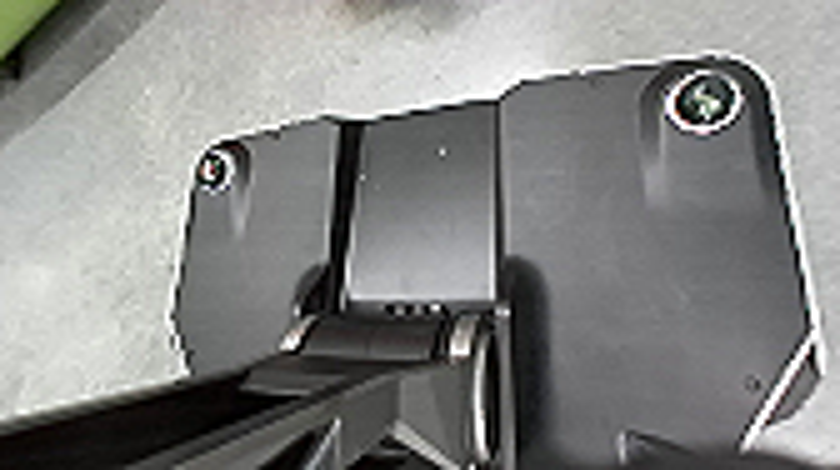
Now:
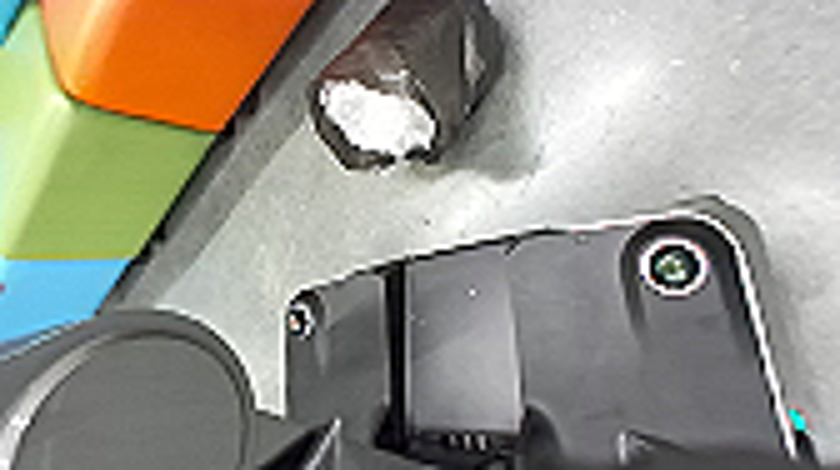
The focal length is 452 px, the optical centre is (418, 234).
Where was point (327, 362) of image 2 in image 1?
[245, 220]
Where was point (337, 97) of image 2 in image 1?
out of view
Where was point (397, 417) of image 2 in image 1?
[333, 283]
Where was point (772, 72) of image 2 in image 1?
[756, 1]
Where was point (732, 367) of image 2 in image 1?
[752, 208]
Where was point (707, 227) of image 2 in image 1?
[742, 67]
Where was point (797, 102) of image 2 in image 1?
[775, 32]
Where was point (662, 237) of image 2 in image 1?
[693, 71]
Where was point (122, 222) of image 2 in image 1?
out of view
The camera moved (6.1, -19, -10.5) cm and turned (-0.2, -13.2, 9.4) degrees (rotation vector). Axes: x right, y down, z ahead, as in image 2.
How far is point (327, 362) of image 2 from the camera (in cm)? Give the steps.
Same point in image 1: (245, 220)
Lens distortion: small
With the camera's turn undone = (245, 220) rotated by (0.2, 13.2, -9.4) degrees = (356, 238)
Disparity in y = 238 − 362 = -124 px
Pixels from centre = 238 − 234 = 4 px
Depth = (focal length × move down − pixels from centre × move ahead) / disparity = (452 × (-19) − 4 × (-10.5)) / (-124) = (-8588 − (-42)) / (-124) = -8546 / (-124) = 68.9 cm
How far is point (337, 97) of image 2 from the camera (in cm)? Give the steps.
Same point in image 1: out of view, so can't triangulate
Depth by eye ≈ 72.2 cm
